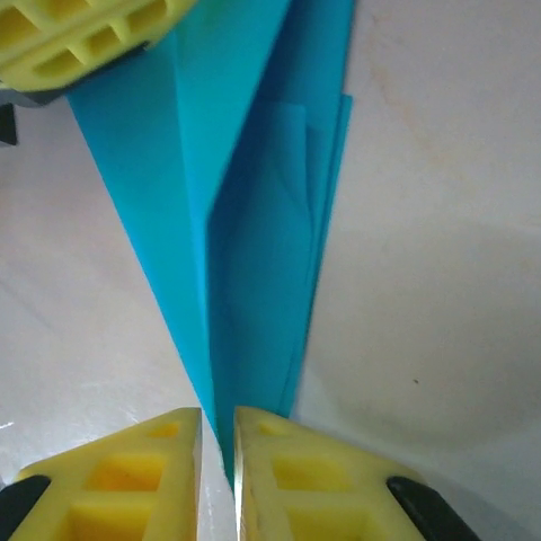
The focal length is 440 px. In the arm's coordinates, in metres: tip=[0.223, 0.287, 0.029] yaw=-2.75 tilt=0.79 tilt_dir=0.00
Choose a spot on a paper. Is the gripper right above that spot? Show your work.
Paper: pixel (248, 225)
Where the gripper would land: (254, 408)
Offset right in the image ≈ -0.004 m
Offset up in the image ≈ 0.042 m
Image right, in the arm's axes = (cos(yaw), sin(yaw)) = (cos(-2.75), sin(-2.75)) = (-0.924, -0.382)
Image up, in the arm's axes = (-sin(yaw), cos(yaw)) = (0.382, -0.924)
Move = offset right * image right + offset up * image up = -0.004 * (-0.924, -0.382) + 0.042 * (0.382, -0.924) = (0.020, -0.037) m
Target = tip + move = (0.223, 0.287) + (0.020, -0.037) = (0.243, 0.250) m
Distance to move = sqrt(0.020^2 + (-0.037)^2) = 0.042 m
Lined up (within 0.02 m)? 0.042 >= 0.02, so no
